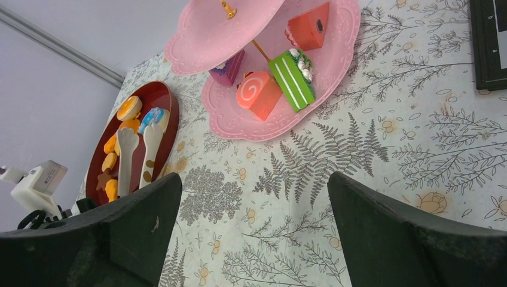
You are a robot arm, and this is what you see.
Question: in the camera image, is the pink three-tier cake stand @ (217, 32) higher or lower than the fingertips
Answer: higher

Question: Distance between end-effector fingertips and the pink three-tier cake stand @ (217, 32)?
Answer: 0.234 meters

